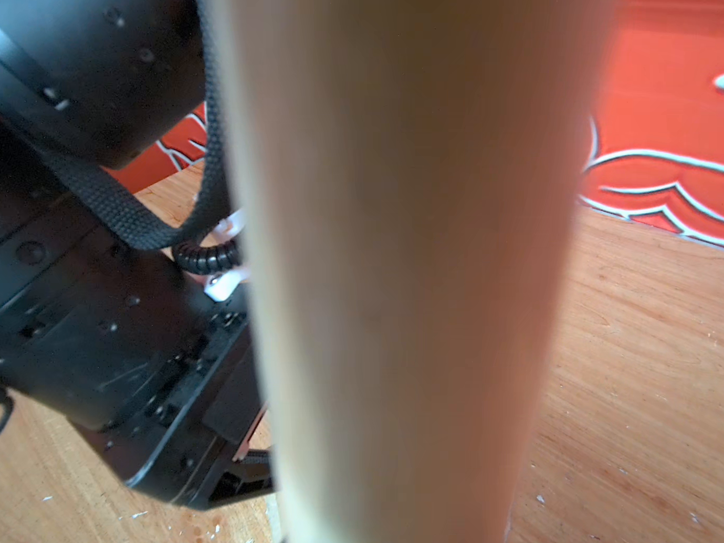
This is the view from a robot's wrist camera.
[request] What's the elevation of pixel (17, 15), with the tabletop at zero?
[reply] It's 24.0 cm up.
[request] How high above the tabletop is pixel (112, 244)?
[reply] It's 17.9 cm up.
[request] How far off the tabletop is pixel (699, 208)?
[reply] Its height is 1.7 cm.
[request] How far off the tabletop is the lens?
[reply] It's 25.2 cm up.
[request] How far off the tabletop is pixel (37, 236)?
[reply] It's 19.1 cm up.
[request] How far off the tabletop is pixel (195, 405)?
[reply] Its height is 14.8 cm.
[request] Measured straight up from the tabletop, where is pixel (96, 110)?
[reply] It's 21.9 cm up.
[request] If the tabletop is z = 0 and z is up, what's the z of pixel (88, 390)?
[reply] It's 15.2 cm up.
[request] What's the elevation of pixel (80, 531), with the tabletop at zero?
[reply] It's 0.0 cm up.
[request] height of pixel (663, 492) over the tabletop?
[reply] Its height is 0.0 cm.
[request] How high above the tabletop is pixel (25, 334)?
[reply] Its height is 17.3 cm.
